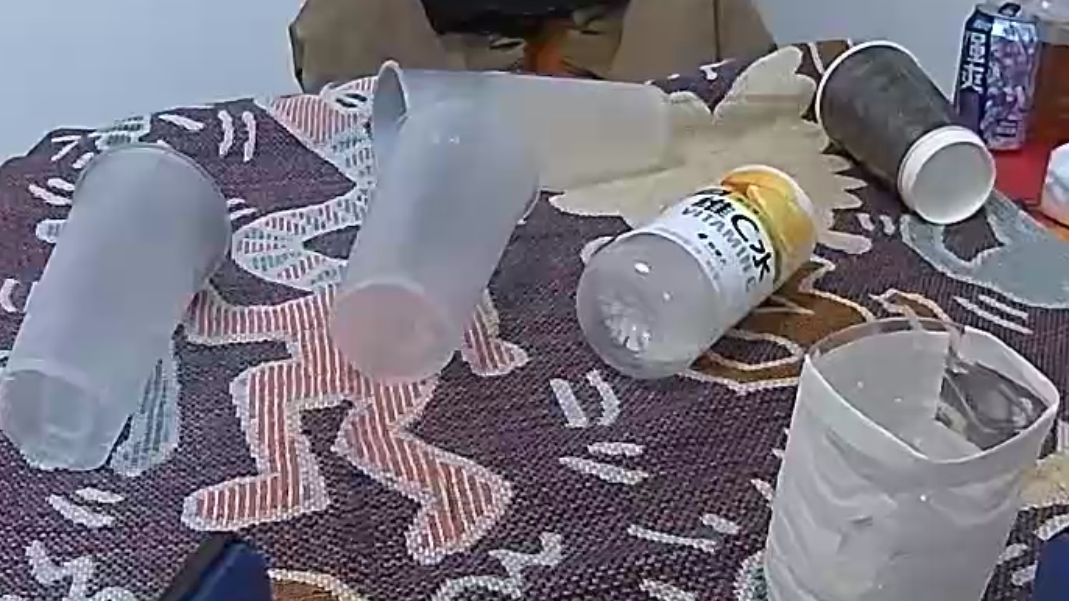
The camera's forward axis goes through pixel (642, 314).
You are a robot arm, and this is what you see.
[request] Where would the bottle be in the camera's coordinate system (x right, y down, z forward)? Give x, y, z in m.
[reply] (0.021, 0.000, 0.406)
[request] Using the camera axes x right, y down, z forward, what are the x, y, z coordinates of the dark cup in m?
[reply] (0.161, -0.090, 0.595)
